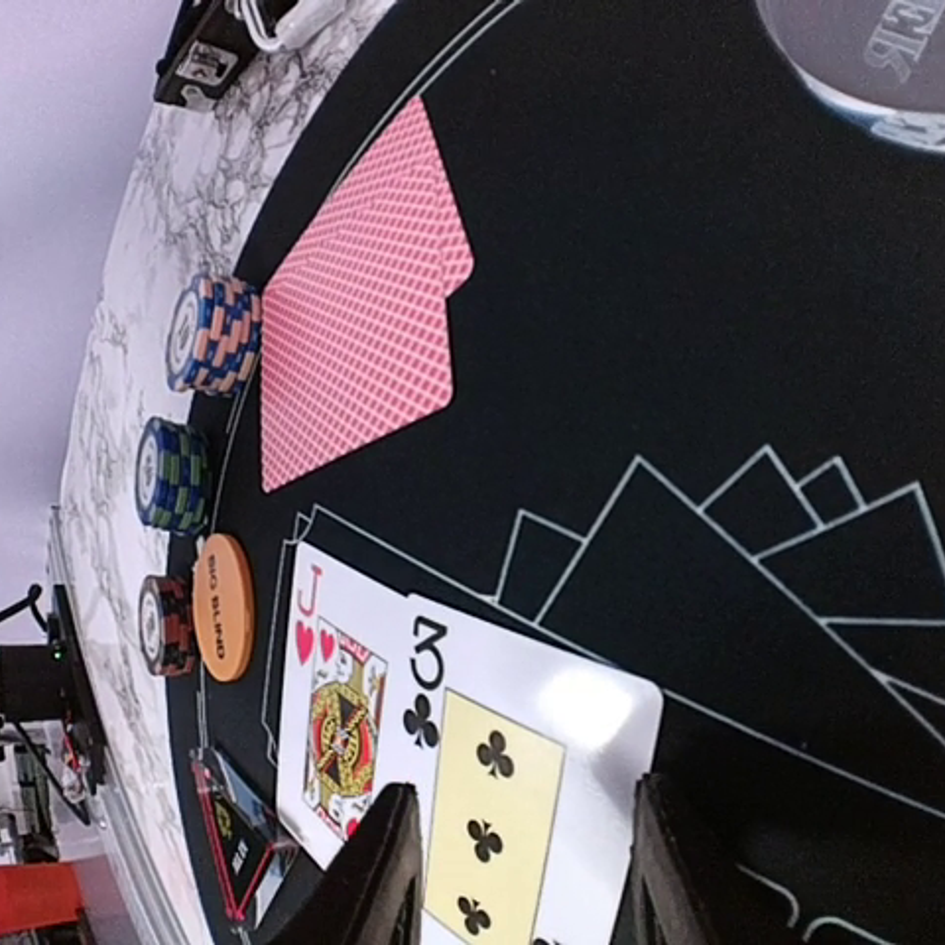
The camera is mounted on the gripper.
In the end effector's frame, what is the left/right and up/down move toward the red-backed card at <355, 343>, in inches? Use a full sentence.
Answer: In the tool frame, pointing the fingers straight at the red-backed card at <355, 343> calls for a shift of 1.6 in to the left and 1.7 in up.
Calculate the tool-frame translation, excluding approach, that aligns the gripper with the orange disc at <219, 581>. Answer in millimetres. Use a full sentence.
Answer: Aligning the claw with the orange disc at <219, 581> in the gripper's frame takes 99 mm to the left and 35 mm down.
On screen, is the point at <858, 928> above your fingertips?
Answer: No.
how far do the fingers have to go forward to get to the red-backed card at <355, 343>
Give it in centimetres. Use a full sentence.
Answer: Only counting the approach direction, the red-backed card at <355, 343> is forward of the fingertip plane by 9.7 cm.
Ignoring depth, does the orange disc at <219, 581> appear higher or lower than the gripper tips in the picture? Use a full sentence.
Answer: The orange disc at <219, 581> is higher in the picture.
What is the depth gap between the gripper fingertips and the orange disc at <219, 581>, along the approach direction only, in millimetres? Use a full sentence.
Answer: Only counting the approach direction, the orange disc at <219, 581> is forward of the fingertip plane by 107 mm.
